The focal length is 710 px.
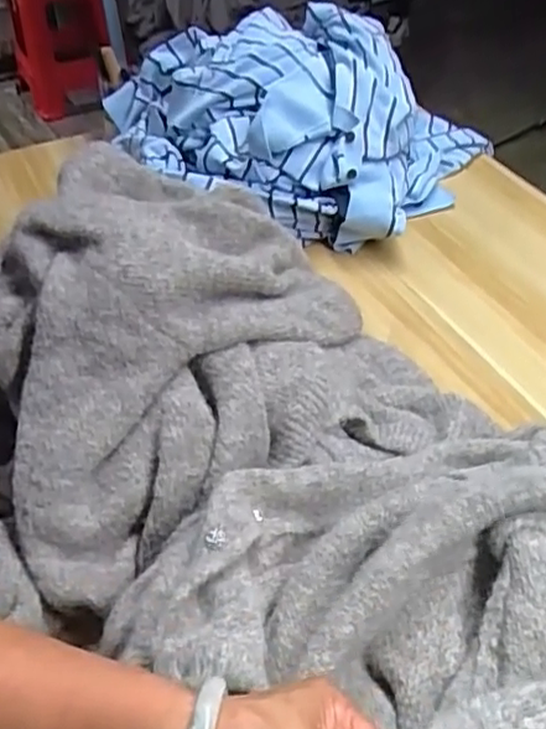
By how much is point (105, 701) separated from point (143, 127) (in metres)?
0.944

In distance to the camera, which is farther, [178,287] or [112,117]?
[112,117]

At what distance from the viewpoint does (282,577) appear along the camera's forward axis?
526 millimetres

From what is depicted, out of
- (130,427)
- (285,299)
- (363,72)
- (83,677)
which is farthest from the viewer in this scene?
(363,72)

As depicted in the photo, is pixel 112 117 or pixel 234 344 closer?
pixel 234 344

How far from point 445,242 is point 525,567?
0.639 m

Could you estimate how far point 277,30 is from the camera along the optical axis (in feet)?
3.373

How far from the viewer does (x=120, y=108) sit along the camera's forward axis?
1174mm

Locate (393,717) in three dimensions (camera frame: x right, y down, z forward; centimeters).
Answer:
(7.4, 21.7, 43.1)

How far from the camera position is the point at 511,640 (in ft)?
1.445

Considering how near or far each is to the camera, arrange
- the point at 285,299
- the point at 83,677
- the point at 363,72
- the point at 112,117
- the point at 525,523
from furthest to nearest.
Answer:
the point at 112,117 > the point at 363,72 > the point at 285,299 > the point at 525,523 > the point at 83,677

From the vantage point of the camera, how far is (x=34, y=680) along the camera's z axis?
1.147 feet

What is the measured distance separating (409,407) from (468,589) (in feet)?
0.882

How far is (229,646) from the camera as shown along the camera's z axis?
1.436ft

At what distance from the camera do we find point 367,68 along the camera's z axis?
3.258ft

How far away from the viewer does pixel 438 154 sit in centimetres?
114.9

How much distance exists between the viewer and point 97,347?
64.5 centimetres

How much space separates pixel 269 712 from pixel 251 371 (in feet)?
1.190

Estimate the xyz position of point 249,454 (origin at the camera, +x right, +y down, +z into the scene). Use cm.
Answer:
(-2.1, 8.2, 64.6)

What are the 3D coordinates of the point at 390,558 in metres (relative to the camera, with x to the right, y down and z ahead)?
(0.077, 0.127, 0.459)

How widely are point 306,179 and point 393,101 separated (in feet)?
0.541

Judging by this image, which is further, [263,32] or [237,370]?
[263,32]

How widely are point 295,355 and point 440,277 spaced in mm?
352
